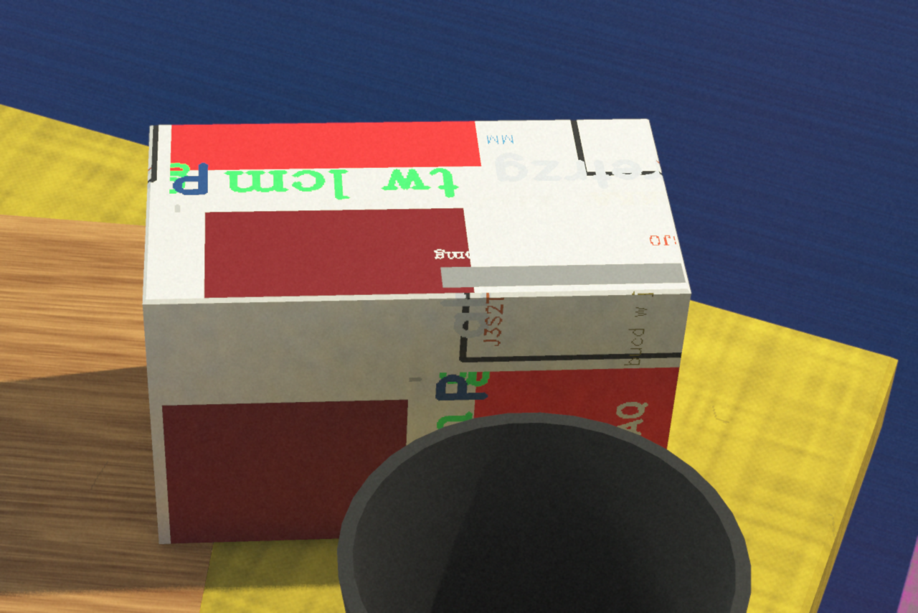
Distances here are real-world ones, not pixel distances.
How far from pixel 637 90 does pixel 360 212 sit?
45.6 cm

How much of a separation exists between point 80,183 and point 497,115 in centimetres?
37.2

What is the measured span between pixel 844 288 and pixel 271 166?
502 mm

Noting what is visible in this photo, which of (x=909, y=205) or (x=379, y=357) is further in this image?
(x=909, y=205)

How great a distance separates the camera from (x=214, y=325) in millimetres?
481

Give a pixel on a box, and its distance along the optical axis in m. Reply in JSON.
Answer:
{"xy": [391, 302], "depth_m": 0.480}

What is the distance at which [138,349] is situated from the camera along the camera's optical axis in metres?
0.58

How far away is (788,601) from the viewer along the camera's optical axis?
52.3 cm

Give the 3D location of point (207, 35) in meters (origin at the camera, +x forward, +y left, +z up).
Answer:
(1.012, 0.118, 0.127)

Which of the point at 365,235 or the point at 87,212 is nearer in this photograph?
the point at 365,235

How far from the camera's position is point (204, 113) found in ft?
3.42

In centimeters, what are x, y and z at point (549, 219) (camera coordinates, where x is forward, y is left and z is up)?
(50.2, -2.1, 2.0)

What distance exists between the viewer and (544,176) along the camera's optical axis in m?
0.51

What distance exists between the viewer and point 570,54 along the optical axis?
3.088 ft

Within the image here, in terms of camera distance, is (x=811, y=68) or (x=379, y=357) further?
(x=811, y=68)

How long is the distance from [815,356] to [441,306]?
149 millimetres

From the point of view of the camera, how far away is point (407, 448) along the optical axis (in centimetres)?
43.7

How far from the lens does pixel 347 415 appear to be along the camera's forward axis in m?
0.50
